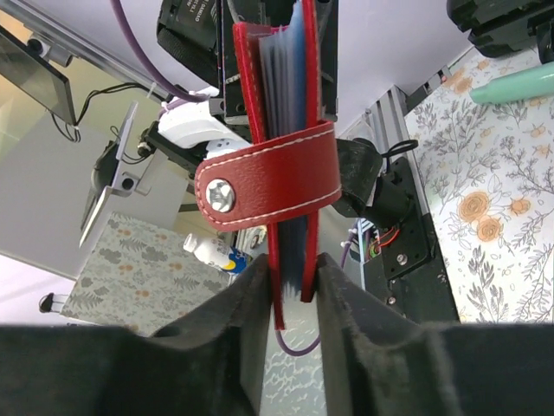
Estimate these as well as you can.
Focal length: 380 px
[request] How much deeper does the spot at column 52, row 244 sit in the image than the wallet located at column 254, row 113?
[reply] My estimate is 73.6in.
[request] What distance separates the wallet located at column 254, row 113 from the spot at column 419, row 65?
[reply] Looks like 26.4in.
[request] As seen in the photo, which lies farther from the camera: the spot at column 55, row 49 or the spot at column 547, row 318?
[reply] The spot at column 55, row 49, by depth.
